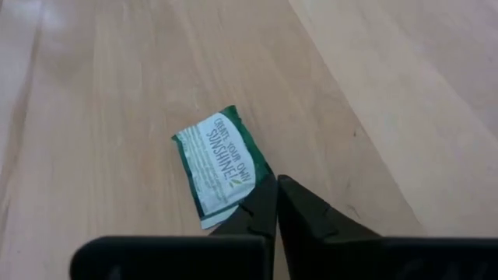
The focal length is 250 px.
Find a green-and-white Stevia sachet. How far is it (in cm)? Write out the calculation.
Position in the image: (226, 166)
Opposite edges: (189, 182), (257, 147)
Apparent size = √((257 - 189)² + (182 - 147)²) = 76 px
Real size ≈ 3.6 cm
Distance from the camera = focal length × real size / apparent size = 250 × 3.6 / 76 = 11.8 cm
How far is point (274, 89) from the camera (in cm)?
13.8
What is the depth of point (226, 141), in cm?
12.1
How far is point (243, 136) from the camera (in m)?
0.12
